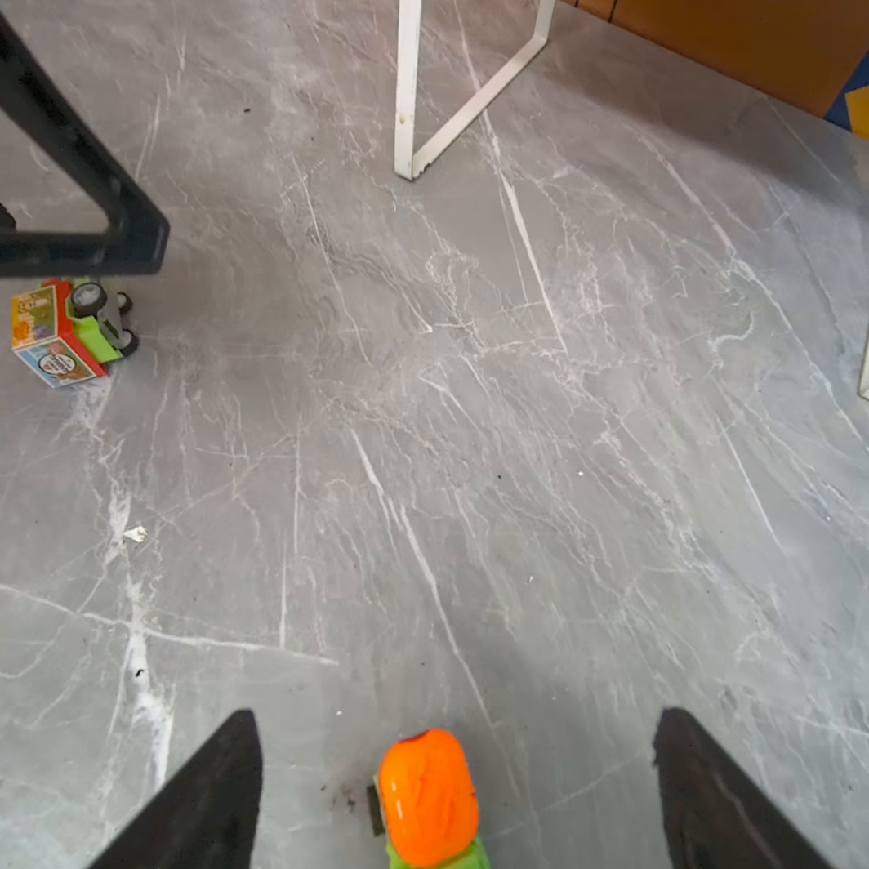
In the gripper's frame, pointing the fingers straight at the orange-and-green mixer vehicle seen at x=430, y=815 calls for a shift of 1 cm left and 7 cm down.
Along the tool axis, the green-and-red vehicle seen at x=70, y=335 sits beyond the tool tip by 15 cm.
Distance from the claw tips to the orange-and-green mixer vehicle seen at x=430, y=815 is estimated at 7 cm.
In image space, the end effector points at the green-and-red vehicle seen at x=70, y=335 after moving up.
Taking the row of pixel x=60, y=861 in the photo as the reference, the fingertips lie above it.
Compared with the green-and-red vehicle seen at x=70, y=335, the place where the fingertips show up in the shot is lower.
